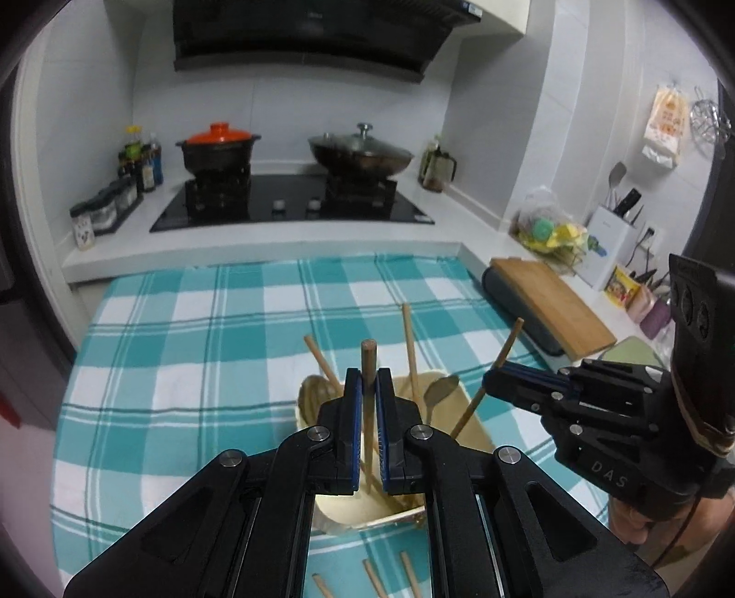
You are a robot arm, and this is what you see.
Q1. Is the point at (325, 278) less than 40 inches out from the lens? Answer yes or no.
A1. yes

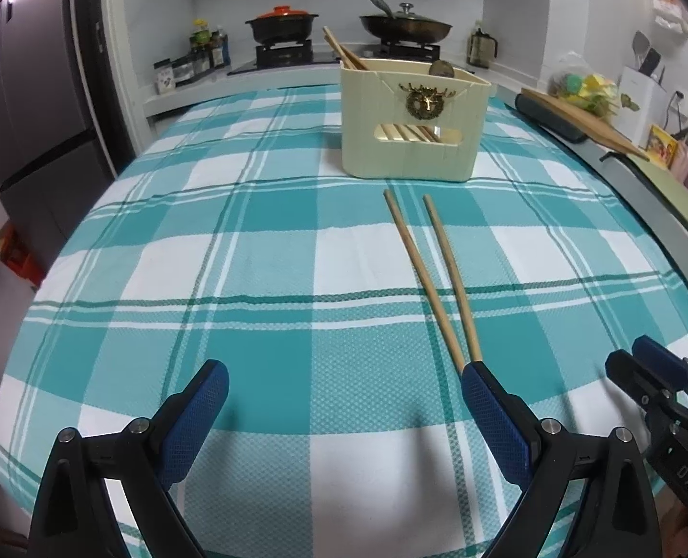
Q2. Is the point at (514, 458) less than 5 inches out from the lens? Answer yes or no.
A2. yes

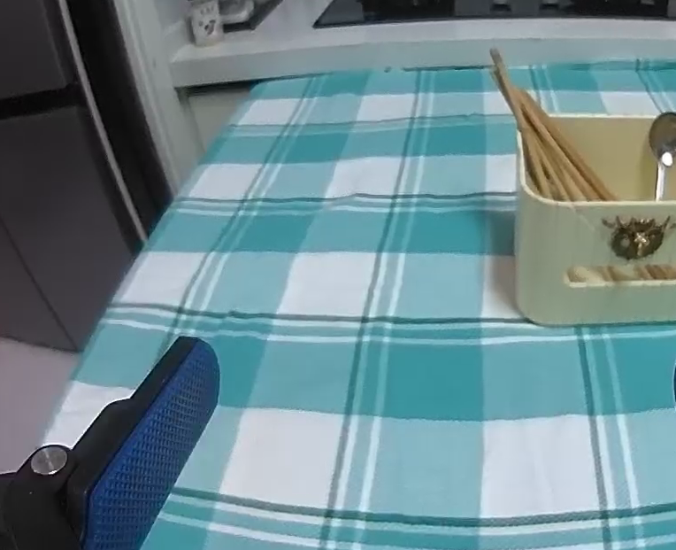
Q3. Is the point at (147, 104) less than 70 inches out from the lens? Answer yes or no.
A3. yes

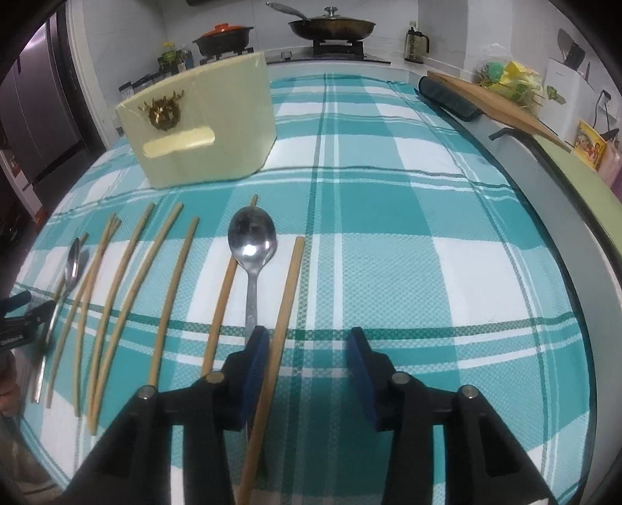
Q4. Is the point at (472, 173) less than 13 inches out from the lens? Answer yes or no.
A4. yes

